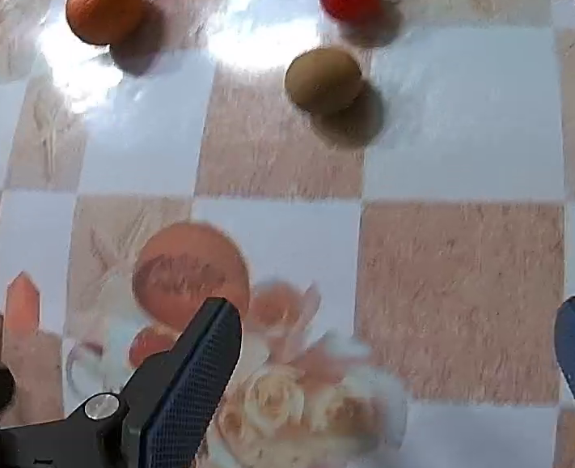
Query: Is the spot at (7, 340) located more distant from the camera compared to the spot at (151, 452)? Yes or no?
Result: Yes.
Query: Is the spot at (450, 125) located more distant from the camera compared to the spot at (110, 36)? Yes or no?
Result: No.
Query: Is the spot at (255, 406) located more distant from the camera compared to the spot at (151, 25)? Yes or no?
Result: No.
Query: Work out how far the spot at (110, 36) is from the spot at (7, 340).
Result: ~6.1 inches.
Query: Depth to the spot at (347, 150), please.
Result: ~6.5 inches.
Query: Between the spot at (255, 406) and the spot at (347, 150), what's the distance?
Result: ~3.7 inches.
